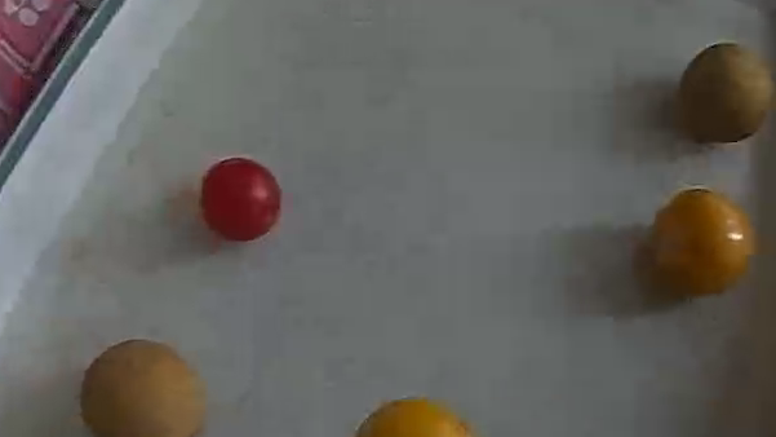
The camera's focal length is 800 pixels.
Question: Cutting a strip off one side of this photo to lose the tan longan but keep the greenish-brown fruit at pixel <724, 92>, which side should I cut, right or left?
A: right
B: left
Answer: B

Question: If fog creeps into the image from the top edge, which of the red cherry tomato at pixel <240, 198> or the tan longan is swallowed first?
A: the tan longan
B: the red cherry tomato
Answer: B

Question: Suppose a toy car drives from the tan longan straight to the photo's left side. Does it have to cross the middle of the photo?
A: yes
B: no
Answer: B

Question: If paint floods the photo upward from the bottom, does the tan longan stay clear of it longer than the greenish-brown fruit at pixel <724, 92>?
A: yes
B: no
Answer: B

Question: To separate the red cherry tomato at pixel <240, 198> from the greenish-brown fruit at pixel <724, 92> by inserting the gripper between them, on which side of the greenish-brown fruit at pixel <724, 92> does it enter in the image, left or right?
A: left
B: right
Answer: A

